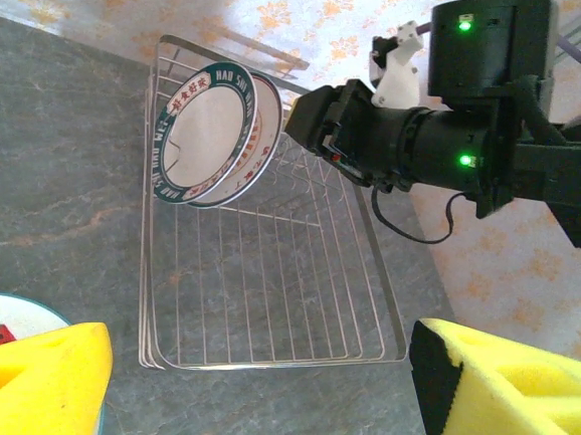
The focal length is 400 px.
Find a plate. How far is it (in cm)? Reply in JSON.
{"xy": [204, 124], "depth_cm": 47.3}
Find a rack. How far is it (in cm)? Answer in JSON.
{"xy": [266, 279], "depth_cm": 54.0}
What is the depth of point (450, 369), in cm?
7.4
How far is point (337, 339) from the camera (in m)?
0.56
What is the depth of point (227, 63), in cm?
46.5
